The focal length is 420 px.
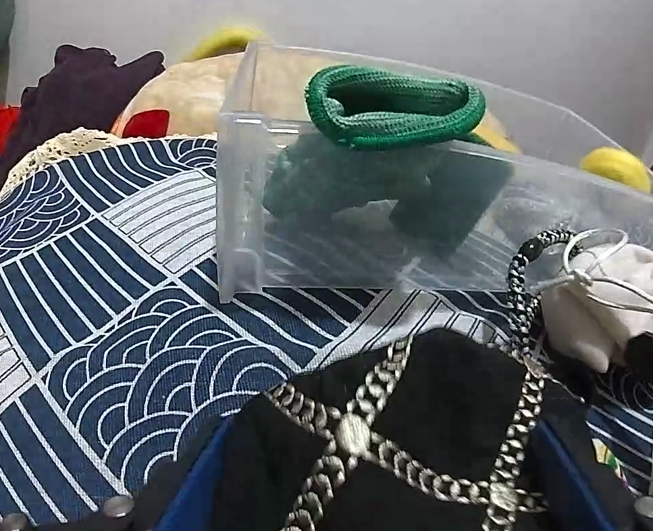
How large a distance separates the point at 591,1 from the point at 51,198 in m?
1.950

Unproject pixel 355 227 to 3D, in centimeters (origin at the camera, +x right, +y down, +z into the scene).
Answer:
(1.1, -1.4, 15.5)

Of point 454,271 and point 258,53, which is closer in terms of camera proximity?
point 454,271

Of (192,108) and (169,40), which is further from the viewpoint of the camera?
(169,40)

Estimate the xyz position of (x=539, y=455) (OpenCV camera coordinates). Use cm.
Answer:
(5.3, 4.8, 8.8)

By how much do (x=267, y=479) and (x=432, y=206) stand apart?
0.363ft

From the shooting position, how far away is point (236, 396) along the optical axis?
0.133 m

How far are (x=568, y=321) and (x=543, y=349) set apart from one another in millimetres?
24

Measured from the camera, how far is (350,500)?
0.273ft

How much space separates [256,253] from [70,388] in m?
0.087

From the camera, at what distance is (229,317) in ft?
0.521

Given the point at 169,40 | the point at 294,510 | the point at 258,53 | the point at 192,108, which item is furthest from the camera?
the point at 169,40

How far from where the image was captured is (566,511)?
6.8 centimetres

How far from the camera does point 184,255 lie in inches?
7.24

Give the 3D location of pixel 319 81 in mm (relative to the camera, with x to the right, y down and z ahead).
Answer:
(-4, -57, 121)

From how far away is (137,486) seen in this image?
0.339 ft

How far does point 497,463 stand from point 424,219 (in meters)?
0.095

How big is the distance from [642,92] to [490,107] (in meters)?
2.066

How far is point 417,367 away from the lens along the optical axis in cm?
11.0

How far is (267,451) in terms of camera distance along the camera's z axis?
0.097 metres

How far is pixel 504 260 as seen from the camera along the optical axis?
0.177 meters

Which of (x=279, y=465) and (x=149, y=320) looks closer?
(x=279, y=465)

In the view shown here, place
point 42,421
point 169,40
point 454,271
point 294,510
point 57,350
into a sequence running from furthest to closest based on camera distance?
point 169,40, point 454,271, point 57,350, point 42,421, point 294,510
